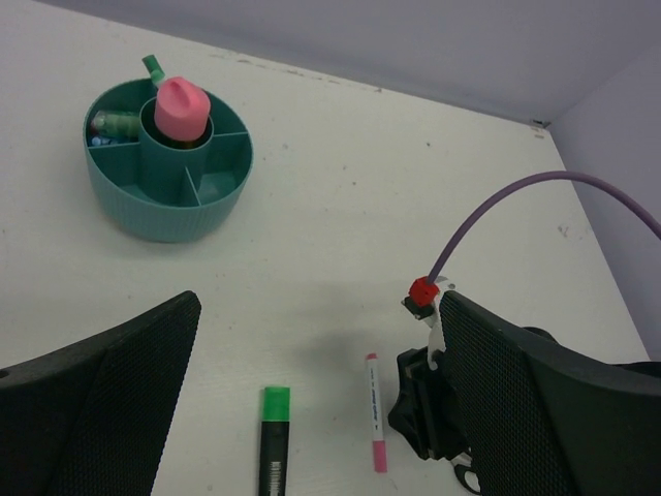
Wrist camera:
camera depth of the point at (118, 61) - 49.6 centimeters
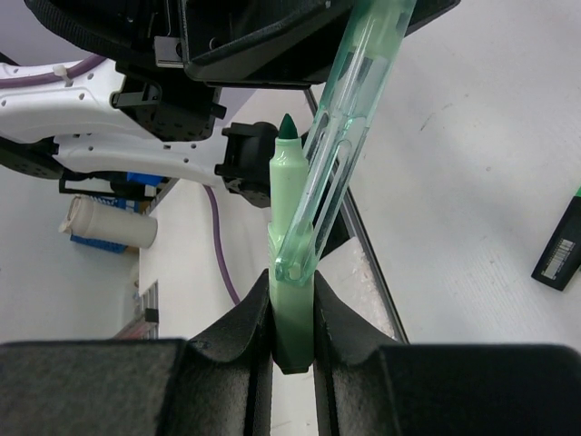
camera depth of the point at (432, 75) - 42.1 centimeters
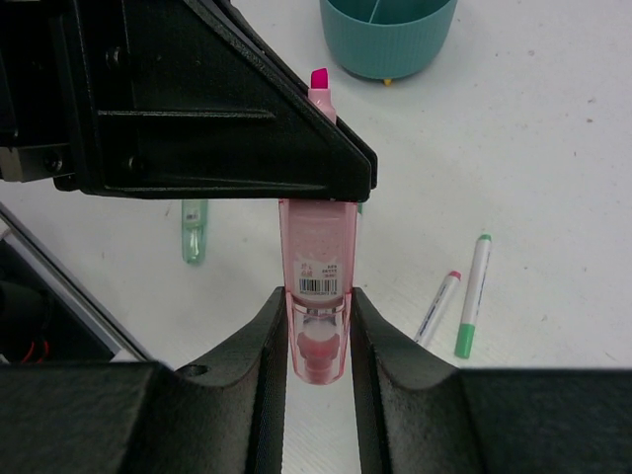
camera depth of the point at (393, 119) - 44.7 centimeters
